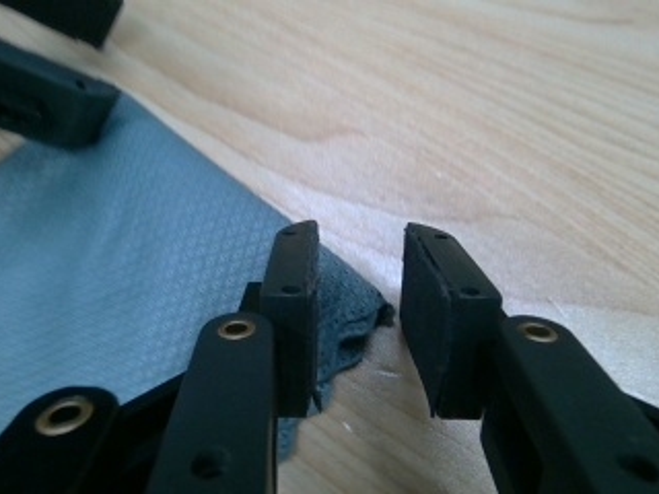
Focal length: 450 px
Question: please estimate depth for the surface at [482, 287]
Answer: Approximately 0.071 metres.

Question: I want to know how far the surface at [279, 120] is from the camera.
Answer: The depth is 0.147 metres.

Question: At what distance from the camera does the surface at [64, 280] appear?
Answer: 0.124 metres or so.

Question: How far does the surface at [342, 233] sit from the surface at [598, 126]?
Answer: Roughly 0.086 metres in a straight line.

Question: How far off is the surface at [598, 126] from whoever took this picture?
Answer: About 0.137 metres from the camera.

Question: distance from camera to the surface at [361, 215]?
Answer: The surface at [361, 215] sits about 0.128 metres away.

